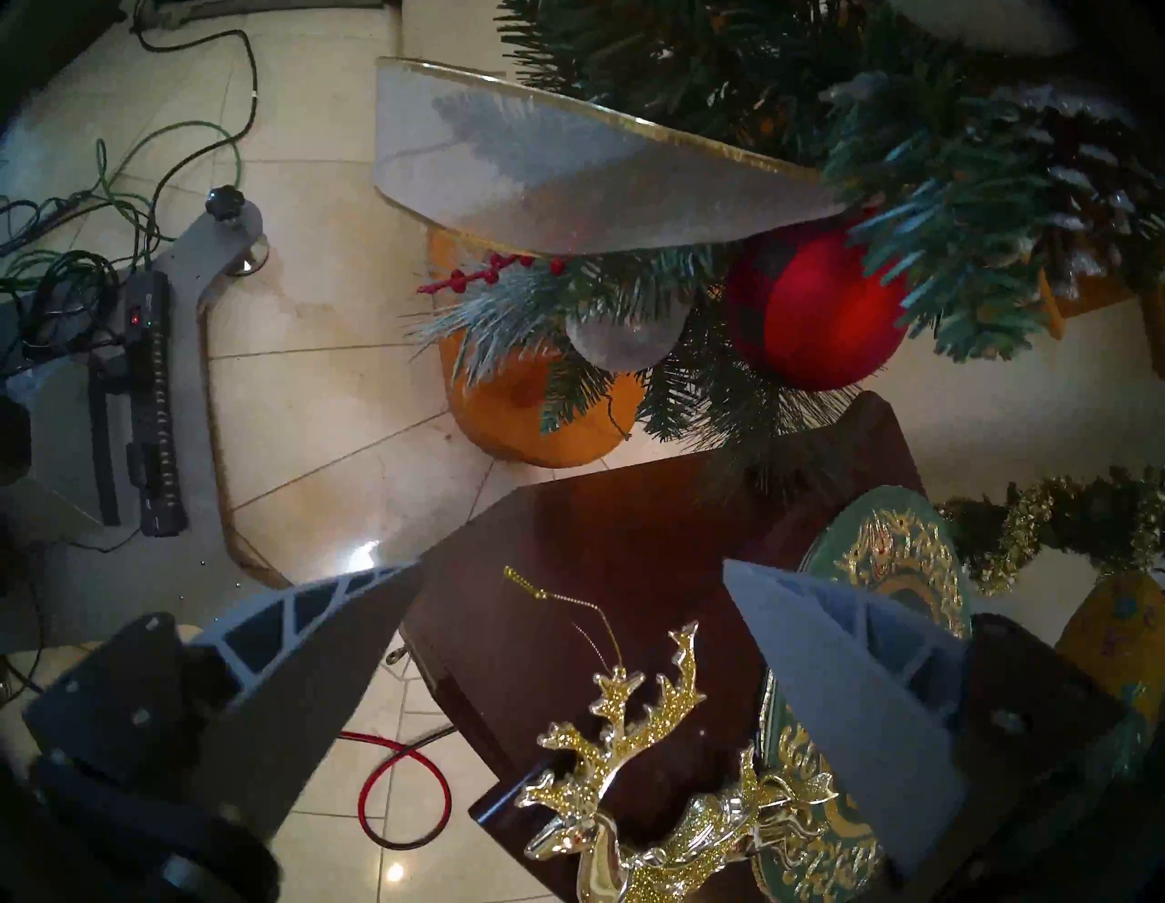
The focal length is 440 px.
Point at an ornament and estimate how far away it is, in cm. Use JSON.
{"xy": [629, 346], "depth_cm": 27.6}
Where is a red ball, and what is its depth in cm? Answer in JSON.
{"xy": [811, 321], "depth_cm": 16.2}
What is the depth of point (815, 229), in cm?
15.4
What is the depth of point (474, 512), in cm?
82.3
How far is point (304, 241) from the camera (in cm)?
75.2
